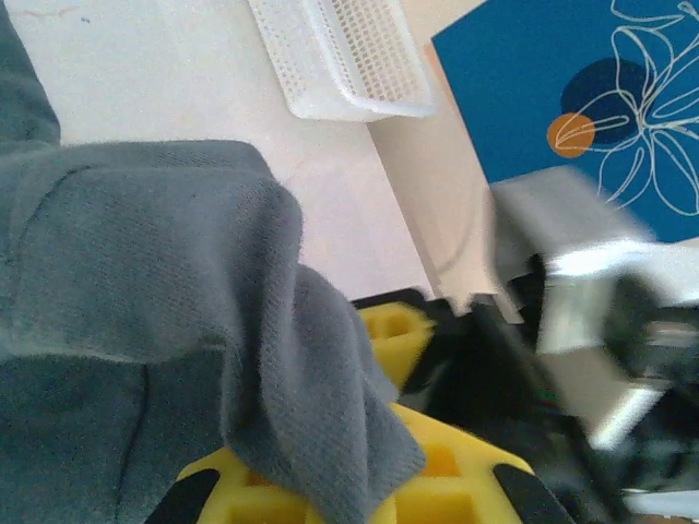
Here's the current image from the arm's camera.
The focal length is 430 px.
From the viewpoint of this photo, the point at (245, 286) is 0.071 m away.
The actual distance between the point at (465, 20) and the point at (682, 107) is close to 0.313 m.
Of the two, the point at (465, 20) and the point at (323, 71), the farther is the point at (465, 20).
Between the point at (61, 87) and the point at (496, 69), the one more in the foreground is the point at (61, 87).
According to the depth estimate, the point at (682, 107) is 0.530 m from the camera.
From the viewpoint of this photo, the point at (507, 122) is 0.641 m away.
